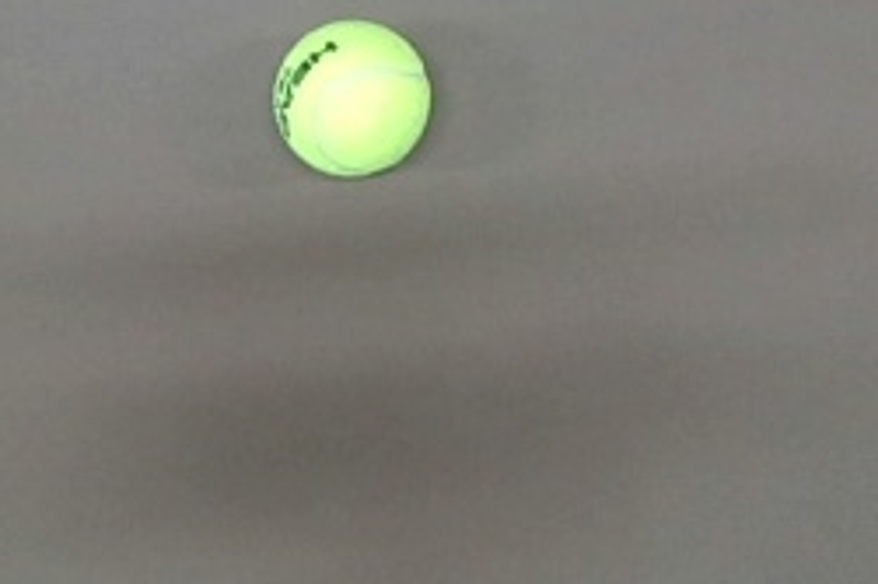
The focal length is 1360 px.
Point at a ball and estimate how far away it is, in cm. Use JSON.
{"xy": [355, 82], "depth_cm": 54.9}
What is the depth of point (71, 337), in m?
0.620
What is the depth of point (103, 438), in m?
0.630
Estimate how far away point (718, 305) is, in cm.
61.7
